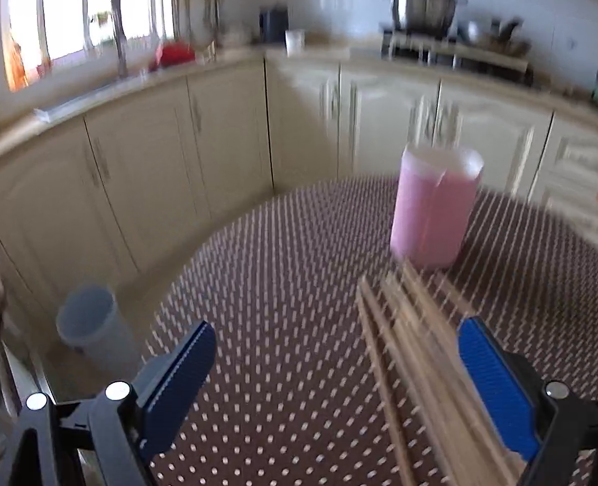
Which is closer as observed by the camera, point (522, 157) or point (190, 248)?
point (522, 157)

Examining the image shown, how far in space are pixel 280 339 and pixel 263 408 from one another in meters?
0.065

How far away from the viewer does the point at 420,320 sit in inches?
10.90

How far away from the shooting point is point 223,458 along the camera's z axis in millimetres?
194

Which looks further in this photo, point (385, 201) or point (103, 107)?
point (103, 107)

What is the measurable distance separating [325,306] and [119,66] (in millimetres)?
1546

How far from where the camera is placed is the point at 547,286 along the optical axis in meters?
0.289

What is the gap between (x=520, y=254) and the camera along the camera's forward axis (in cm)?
33.3

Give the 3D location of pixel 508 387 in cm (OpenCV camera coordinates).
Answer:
(5.9, 4.3, 7.3)

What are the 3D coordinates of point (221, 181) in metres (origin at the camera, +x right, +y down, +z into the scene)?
(-0.360, -0.280, 1.454)

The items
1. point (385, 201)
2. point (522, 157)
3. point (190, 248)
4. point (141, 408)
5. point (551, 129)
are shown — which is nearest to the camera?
point (141, 408)

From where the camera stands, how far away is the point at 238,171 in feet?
5.000

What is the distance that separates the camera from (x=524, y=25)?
989 millimetres

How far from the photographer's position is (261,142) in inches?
61.94

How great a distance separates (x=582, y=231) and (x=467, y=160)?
3.401 feet

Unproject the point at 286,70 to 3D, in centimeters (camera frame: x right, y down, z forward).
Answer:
(-7.4, -77.9, 133.4)

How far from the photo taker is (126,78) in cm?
117.8

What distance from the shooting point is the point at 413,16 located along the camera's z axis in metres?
1.038

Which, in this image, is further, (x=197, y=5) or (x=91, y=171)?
(x=197, y=5)

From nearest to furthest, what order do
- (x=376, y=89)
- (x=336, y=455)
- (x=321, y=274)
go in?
(x=336, y=455)
(x=321, y=274)
(x=376, y=89)

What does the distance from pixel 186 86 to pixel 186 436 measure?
1.205m

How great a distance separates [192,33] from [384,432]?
199.9 cm

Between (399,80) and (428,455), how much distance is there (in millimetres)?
1185
